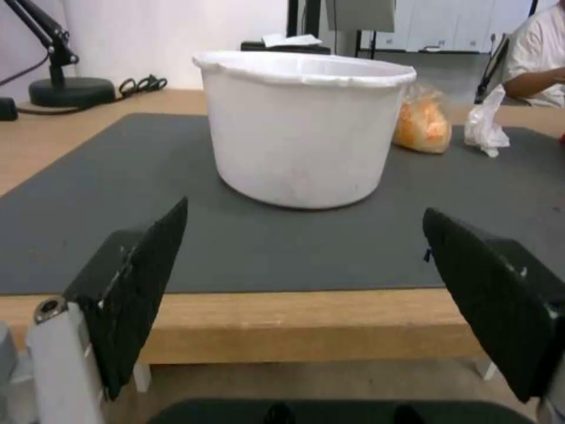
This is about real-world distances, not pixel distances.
As the crow flies, the point at (312, 128) to the point at (292, 285) is 9.4 cm.
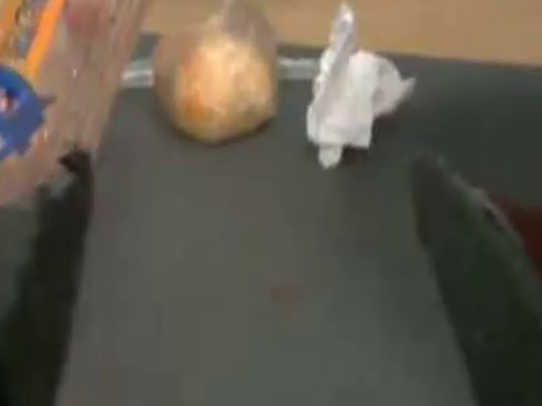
As the crow flies, the point at (98, 297) to the point at (323, 246) is 13.0 cm.
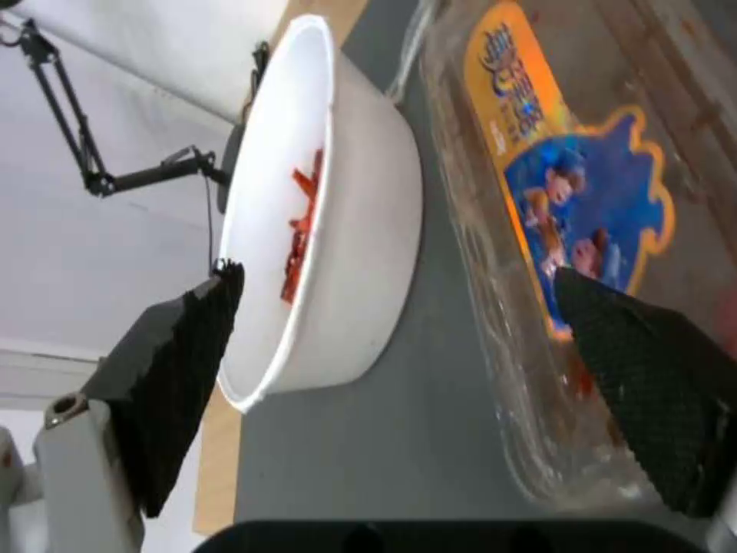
As the crow flies, the point at (235, 491) to the point at (479, 456) is 39.5 cm.
